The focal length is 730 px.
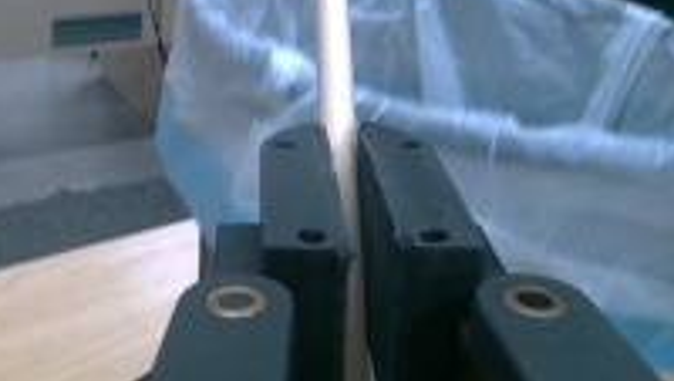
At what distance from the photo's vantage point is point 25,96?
2.062 metres

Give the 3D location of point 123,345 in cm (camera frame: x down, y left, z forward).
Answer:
(10.4, 14.5, 48.8)

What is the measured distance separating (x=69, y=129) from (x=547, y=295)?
2018mm

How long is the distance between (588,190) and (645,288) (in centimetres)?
4.8

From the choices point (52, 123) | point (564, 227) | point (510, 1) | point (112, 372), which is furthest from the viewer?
point (52, 123)

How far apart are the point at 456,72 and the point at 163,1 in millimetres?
1368

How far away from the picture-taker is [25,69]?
7.252 feet

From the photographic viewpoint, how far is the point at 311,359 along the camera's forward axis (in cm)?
8.2

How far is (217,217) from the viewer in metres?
0.265

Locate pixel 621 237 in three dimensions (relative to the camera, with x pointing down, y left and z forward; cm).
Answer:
(1.3, -8.3, 22.5)

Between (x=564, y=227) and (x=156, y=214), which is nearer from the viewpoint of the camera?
(x=564, y=227)

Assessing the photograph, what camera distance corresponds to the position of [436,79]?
407 millimetres

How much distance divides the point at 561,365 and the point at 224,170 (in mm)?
203

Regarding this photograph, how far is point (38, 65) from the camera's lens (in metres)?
2.264

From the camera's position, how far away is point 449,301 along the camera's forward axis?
8.0 centimetres

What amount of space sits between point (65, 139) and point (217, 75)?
1.778 metres

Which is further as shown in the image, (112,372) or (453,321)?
(112,372)

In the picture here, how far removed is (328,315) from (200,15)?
0.198m

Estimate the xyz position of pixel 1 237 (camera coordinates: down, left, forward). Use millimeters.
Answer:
(100, 707, 1487)

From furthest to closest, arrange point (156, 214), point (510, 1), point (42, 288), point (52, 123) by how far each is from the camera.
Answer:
point (52, 123)
point (156, 214)
point (42, 288)
point (510, 1)

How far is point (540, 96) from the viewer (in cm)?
39.6

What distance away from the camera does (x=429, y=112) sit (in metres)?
0.207

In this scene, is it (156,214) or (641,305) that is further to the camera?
(156,214)
